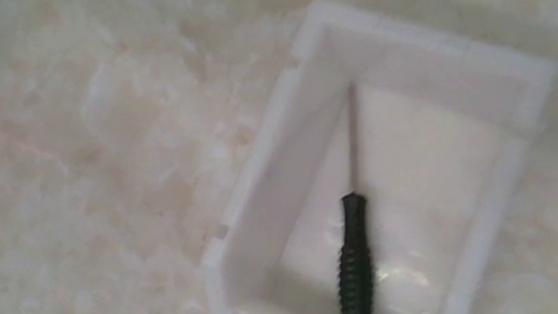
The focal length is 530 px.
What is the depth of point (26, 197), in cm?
37.6
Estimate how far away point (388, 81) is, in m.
0.31
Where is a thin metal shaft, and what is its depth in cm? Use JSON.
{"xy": [351, 95], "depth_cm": 33.0}
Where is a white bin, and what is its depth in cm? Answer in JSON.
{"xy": [450, 105], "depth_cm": 29.3}
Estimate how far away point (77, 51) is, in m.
0.39
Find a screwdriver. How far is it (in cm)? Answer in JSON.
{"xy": [353, 263], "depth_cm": 29.6}
